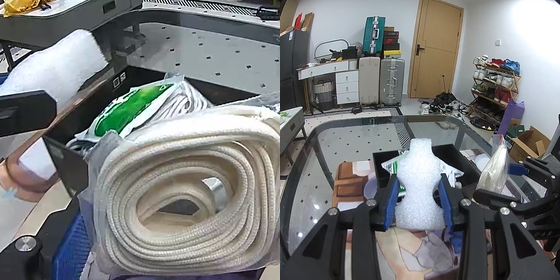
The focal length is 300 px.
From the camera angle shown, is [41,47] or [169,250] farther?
[41,47]

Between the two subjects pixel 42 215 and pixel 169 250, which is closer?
pixel 169 250

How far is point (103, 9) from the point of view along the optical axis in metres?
1.171

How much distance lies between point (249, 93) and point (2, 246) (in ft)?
0.834

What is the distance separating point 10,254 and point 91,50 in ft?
0.385

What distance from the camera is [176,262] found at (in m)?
0.094

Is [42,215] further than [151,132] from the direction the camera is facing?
Yes

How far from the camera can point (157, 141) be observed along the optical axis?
9.1 cm

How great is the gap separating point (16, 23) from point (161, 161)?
4.197 ft

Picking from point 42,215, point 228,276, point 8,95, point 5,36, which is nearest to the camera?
point 8,95

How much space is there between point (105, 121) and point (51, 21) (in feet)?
3.064

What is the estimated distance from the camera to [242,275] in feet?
0.640

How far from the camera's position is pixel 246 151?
0.087 meters

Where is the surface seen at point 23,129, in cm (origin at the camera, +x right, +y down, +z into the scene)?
(-5.7, -0.4, 13.8)

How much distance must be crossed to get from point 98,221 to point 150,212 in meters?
0.018

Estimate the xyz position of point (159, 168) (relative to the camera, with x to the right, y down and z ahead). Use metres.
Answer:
(0.006, 0.009, 0.094)

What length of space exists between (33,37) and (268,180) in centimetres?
123.9

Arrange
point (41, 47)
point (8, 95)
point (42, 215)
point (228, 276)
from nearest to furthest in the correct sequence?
point (8, 95) → point (228, 276) → point (42, 215) → point (41, 47)

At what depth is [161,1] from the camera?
201.4 centimetres

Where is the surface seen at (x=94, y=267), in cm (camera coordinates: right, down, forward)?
(-3.8, 9.9, 22.0)

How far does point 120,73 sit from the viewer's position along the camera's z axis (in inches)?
11.15

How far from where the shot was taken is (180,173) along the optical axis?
0.093 metres

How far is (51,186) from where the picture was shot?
0.286 m
